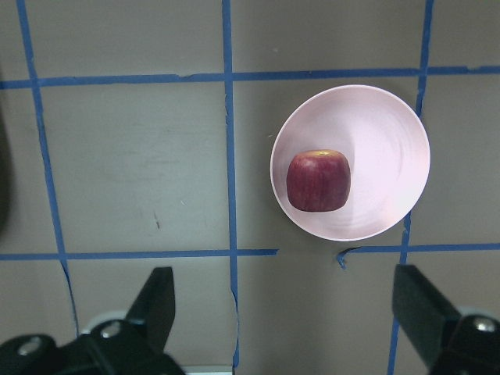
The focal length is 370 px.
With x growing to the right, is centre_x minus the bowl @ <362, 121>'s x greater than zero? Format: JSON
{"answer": "no"}
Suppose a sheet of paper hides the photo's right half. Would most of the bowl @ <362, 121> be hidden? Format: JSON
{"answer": "yes"}
